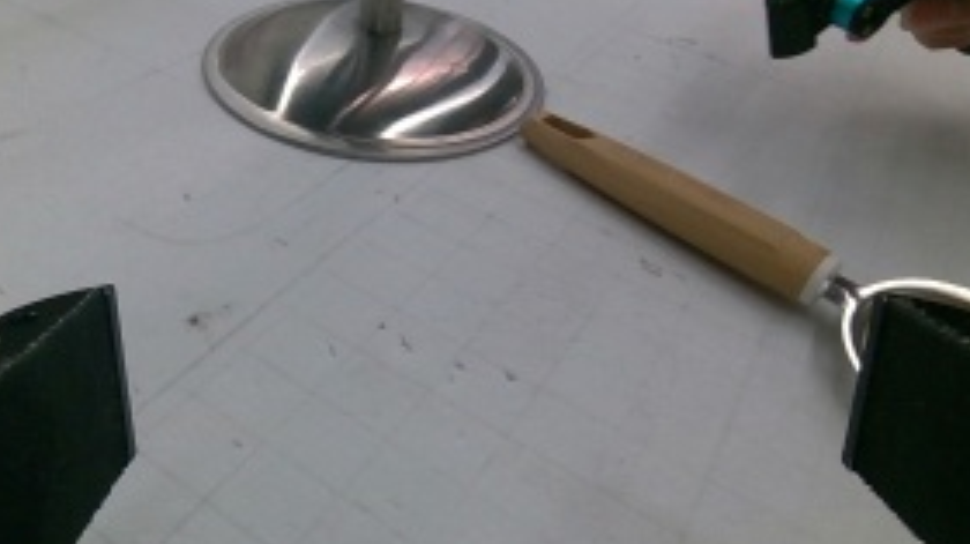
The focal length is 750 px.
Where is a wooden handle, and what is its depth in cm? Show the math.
Position in the image: (680, 202)
Edge pixels: (537, 119), (822, 283)
Apparent span = sqrt((822 - 537)**2 + (283 - 119)**2) = 329 px
True span ~ 12.1 cm
Distance from the camera = focal length * true span / apparent span = 750 * 12.1 / 329 = 27.6 cm
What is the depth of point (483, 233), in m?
0.258
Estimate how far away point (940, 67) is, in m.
0.418
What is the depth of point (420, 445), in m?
0.189
